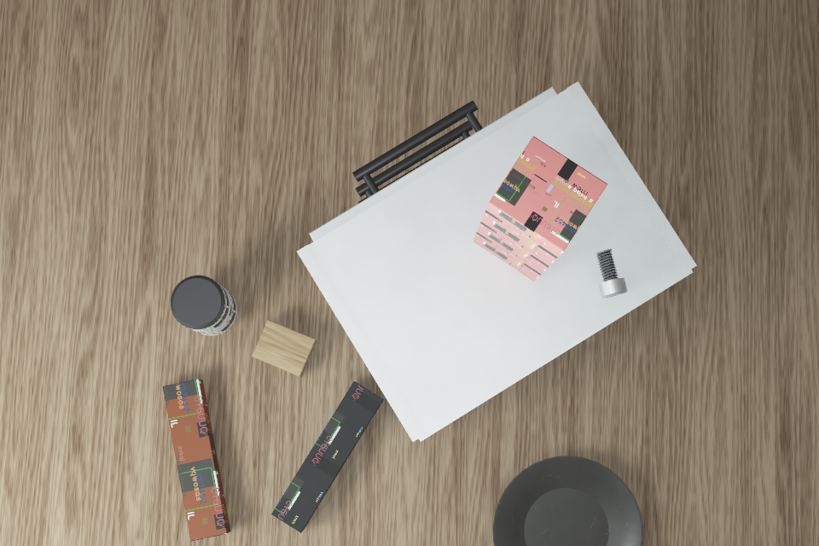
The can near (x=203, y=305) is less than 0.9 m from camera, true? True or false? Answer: False
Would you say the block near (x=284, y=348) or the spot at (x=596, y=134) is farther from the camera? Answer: The block near (x=284, y=348), it's more distant.
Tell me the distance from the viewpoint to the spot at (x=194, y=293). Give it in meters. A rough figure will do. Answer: 1.5 m or so.
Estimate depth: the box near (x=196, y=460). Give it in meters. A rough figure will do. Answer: The box near (x=196, y=460) sits about 1.6 m away.
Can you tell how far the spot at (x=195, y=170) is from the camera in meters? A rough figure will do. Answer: About 1.6 m from the camera.
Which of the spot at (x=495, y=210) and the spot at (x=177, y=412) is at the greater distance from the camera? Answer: The spot at (x=177, y=412), I'd say.
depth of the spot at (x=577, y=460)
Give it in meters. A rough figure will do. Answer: Maybe 1.6 m.
